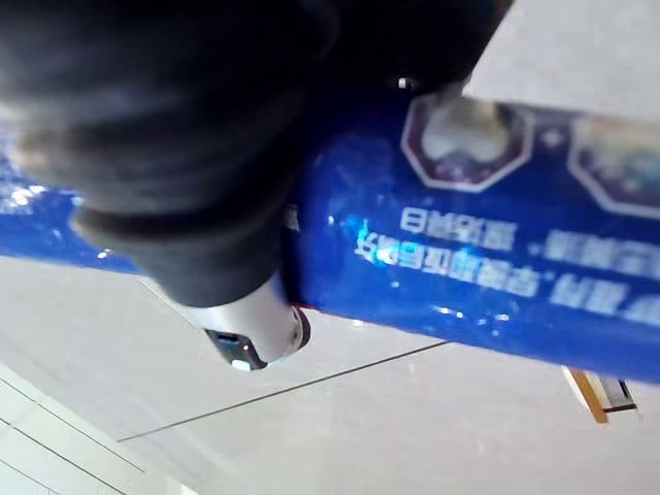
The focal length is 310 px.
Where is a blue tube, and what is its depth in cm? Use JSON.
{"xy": [521, 252], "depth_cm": 6.2}
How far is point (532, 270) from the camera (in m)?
0.06
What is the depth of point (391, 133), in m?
0.07
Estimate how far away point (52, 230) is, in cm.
10.2
